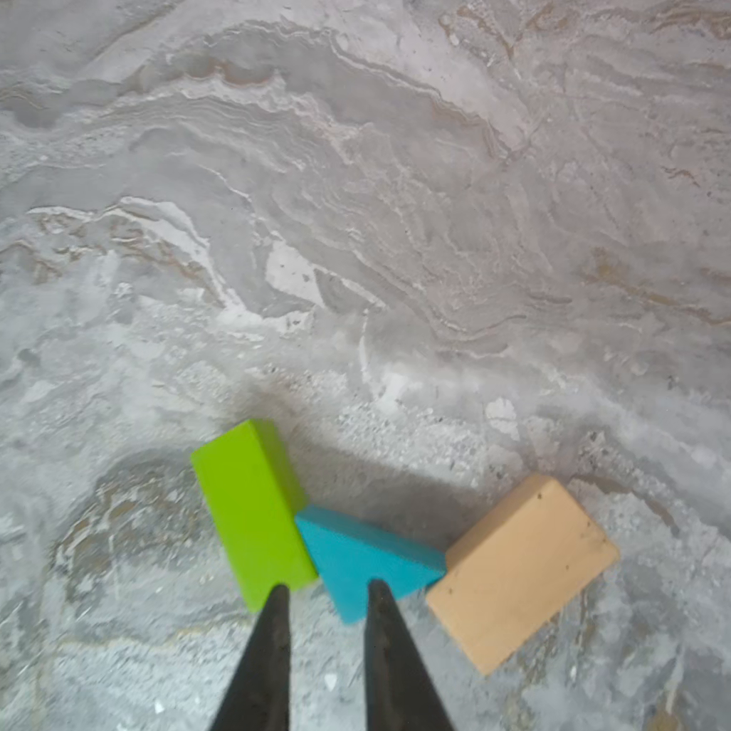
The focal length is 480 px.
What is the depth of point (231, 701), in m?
0.066
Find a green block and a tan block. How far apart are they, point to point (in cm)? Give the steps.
Green block: at (253, 491), depth ~ 18.2 cm
Tan block: at (532, 553), depth ~ 16.1 cm
Gap in the image plane ~ 9.9 cm
Depth gap = 18.2 - 16.1 = 2.1 cm
Straight-line distance = sqrt(gap in the image plane**2 + depth gap**2) = sqrt(9.9**2 + 2.1**2) = 10.1 cm
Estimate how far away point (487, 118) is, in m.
0.220
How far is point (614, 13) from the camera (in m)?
0.216
